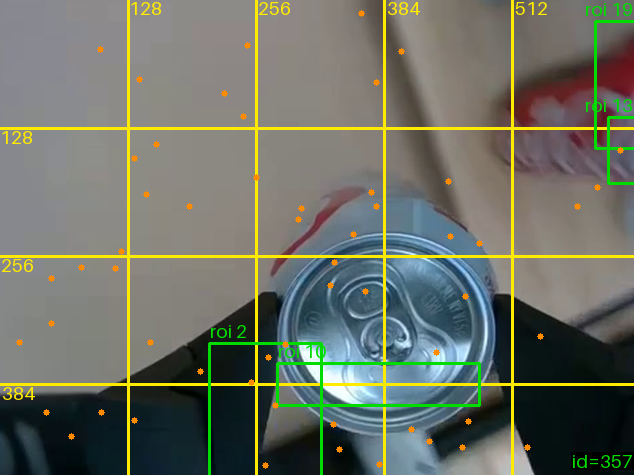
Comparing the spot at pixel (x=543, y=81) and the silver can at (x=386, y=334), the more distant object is the spot at pixel (x=543, y=81).
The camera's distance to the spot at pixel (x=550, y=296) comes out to 29.7 cm.
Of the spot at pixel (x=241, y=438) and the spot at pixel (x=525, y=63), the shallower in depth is the spot at pixel (x=241, y=438).
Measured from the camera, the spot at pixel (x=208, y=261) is 30.1 cm away.
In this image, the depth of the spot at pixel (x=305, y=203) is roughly 30.1 cm.
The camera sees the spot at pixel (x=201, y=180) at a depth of 29.2 cm.
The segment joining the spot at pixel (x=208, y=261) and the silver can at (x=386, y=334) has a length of 21.6 cm.
